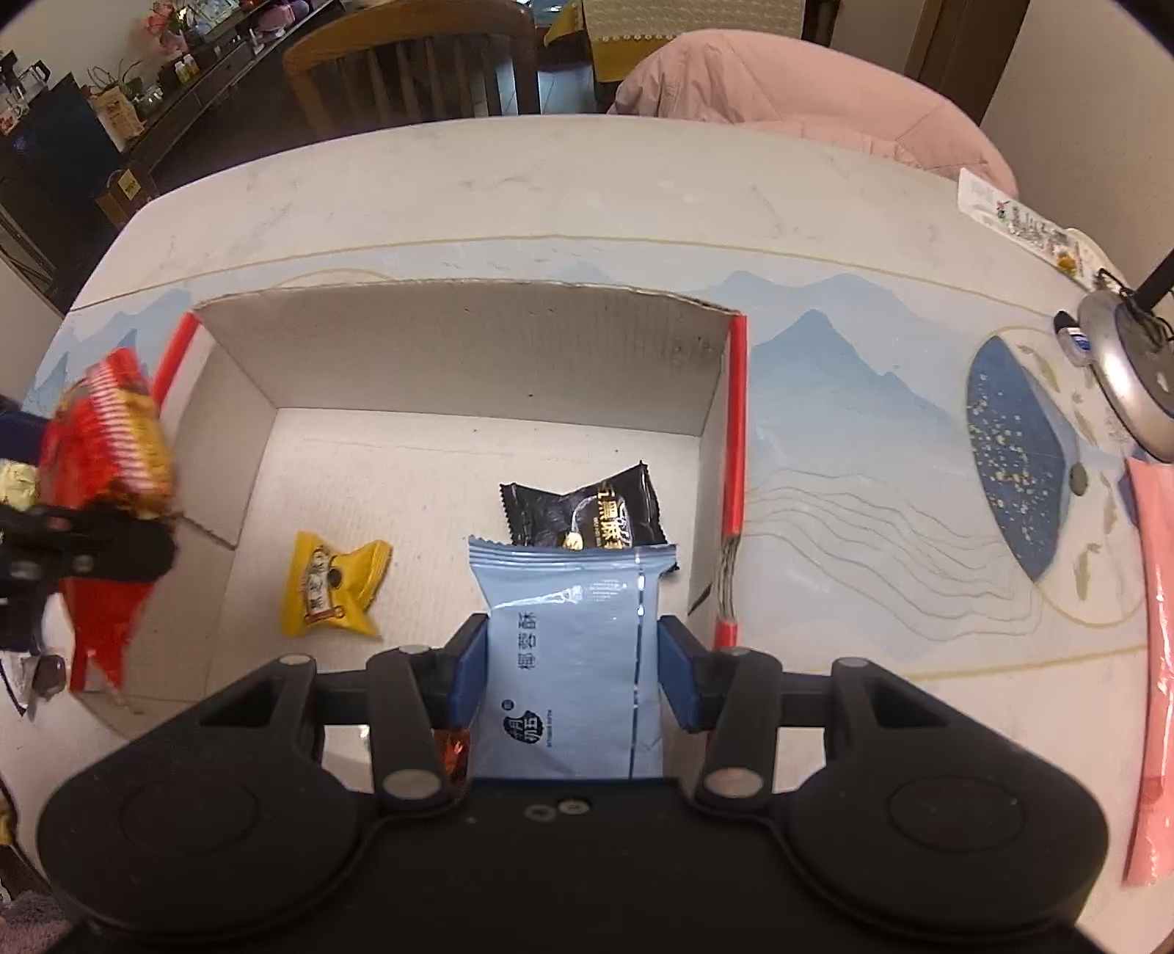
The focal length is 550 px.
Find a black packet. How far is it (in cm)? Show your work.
Pixel: (617, 511)
Endpoints: (509, 526), (657, 501)
Size in pixels = sqrt((657 - 509)**2 + (526 - 501)**2) = 150 px
Real size ~ 7.4 cm
Distance = focal length * real size / size in pixels = 550 * 7.4 / 150 = 27.1 cm
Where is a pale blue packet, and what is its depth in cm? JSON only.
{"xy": [572, 690], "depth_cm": 13.3}
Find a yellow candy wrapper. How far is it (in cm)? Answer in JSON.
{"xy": [332, 588], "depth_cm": 25.7}
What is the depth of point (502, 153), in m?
0.41
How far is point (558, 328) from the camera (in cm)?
23.3
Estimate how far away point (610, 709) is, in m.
0.13
